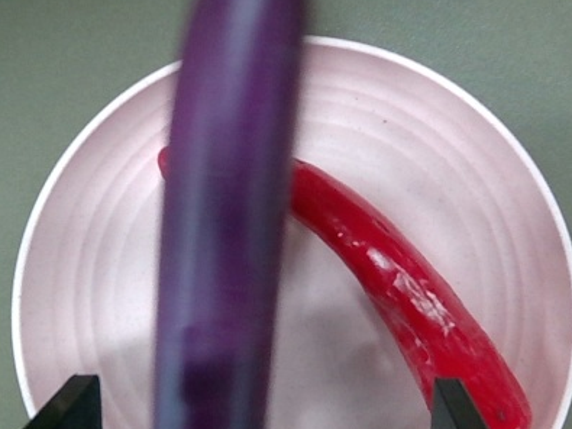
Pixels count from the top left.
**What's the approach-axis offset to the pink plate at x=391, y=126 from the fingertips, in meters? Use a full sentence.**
In the gripper's forward direction, the gap from the tips to the pink plate at x=391, y=126 measures 0.052 meters.

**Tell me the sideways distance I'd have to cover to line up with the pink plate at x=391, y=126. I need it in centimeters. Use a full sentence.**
Lining my fingers up with the pink plate at x=391, y=126 takes a sideways move of 4.3 centimeters right.

